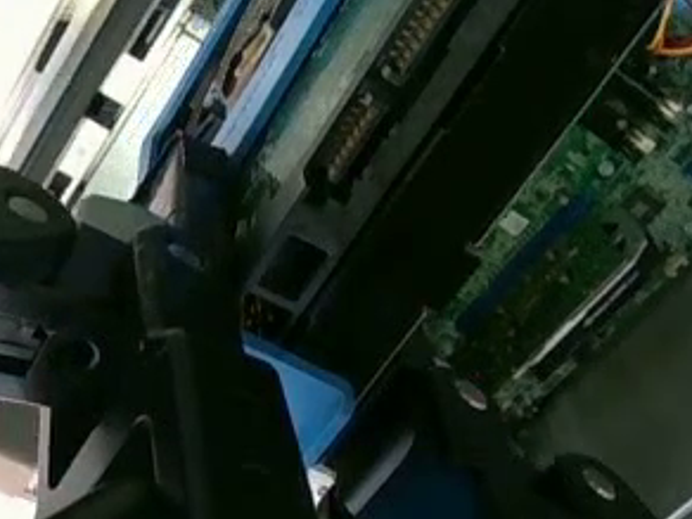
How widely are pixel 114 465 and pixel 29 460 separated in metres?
0.37

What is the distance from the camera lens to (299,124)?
0.454 feet

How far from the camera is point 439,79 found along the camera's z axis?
122mm

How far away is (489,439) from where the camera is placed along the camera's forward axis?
124 millimetres

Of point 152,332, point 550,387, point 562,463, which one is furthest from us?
point 550,387

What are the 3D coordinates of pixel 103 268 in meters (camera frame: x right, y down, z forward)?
(-0.031, 0.001, 0.118)

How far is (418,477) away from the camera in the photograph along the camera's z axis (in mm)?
121

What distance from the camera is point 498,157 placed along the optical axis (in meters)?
0.12

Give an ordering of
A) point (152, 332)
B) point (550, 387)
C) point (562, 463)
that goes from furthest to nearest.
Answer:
point (550, 387) > point (562, 463) > point (152, 332)

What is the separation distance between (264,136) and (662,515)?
0.38 metres

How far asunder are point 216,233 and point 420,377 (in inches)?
1.38

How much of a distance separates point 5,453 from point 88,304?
34.8 centimetres

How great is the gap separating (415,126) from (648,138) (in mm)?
409

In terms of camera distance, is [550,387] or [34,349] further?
[550,387]

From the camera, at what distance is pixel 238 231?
140mm

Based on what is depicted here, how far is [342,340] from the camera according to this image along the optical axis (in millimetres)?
134

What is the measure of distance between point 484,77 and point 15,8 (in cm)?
40.8

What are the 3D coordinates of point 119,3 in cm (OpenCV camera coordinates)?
(-7.4, -8.4, 30.2)

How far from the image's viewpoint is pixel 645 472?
494 millimetres

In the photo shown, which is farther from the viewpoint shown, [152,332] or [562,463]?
[562,463]

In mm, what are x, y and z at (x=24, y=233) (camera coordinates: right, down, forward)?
(-38, -3, 107)

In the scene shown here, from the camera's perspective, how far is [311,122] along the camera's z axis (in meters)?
0.14

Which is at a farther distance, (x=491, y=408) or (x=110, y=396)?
(x=491, y=408)
